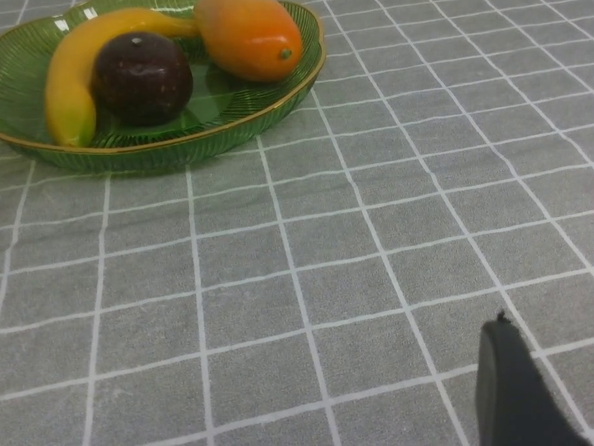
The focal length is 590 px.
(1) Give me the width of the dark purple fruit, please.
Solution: 0.064m
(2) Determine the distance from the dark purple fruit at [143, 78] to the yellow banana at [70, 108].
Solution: 0.049m
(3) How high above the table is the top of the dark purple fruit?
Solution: 0.054m
